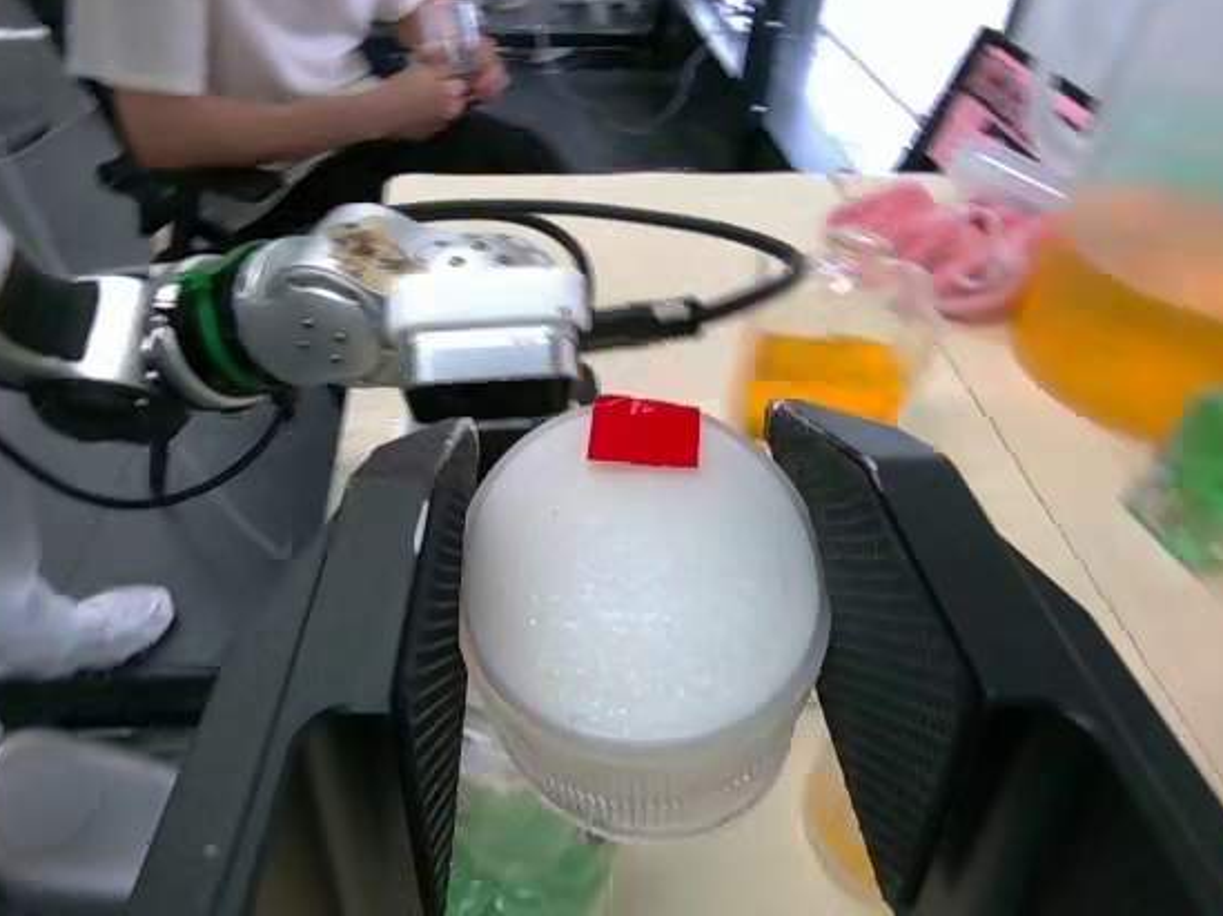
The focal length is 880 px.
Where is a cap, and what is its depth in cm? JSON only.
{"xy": [642, 618], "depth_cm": 8.2}
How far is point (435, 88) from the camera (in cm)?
101.2
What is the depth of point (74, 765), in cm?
45.9
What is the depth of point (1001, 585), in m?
0.066
